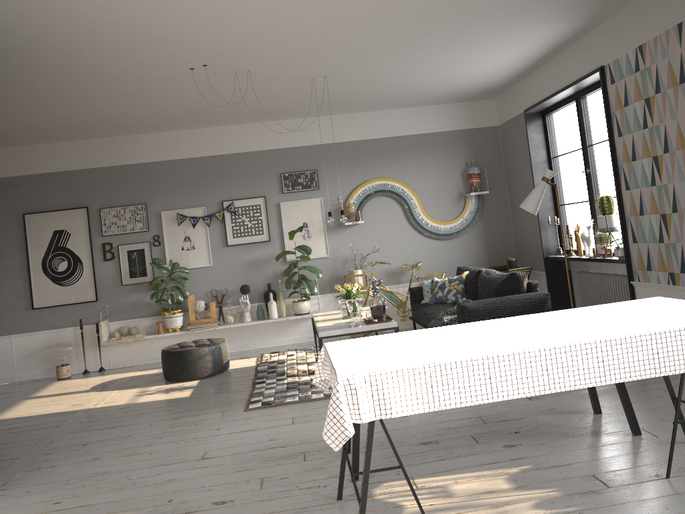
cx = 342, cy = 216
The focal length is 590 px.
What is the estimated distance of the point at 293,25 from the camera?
4607 millimetres

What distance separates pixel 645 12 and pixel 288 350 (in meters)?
5.18

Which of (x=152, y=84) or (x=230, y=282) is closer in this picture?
(x=152, y=84)

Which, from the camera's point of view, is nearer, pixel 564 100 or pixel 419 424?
pixel 419 424

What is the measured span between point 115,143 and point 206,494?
18.6ft

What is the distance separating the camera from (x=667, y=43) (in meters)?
4.64

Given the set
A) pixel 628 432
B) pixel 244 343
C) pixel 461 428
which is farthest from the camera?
pixel 244 343

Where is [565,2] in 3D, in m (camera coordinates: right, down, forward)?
(1.82, -1.74, 4.82)

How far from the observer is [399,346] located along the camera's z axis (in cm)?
273

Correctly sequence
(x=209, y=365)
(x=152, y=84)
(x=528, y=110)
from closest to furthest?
1. (x=152, y=84)
2. (x=209, y=365)
3. (x=528, y=110)

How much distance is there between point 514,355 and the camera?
233 cm

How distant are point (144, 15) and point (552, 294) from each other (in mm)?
5569

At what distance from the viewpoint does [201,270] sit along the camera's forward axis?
7.84 m

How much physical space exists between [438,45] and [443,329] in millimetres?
3362

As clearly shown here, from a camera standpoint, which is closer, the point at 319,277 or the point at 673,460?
the point at 673,460

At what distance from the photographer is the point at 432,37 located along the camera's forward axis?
209 inches

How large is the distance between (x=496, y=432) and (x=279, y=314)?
15.0ft

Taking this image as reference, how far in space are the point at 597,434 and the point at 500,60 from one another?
4122 mm

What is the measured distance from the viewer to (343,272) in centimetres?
800

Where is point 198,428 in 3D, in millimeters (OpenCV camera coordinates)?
(-1104, 1623, 4531)

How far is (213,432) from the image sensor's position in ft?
14.4

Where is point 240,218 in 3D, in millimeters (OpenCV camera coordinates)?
(-1360, 26, 7892)

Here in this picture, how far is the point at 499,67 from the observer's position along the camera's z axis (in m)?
6.64
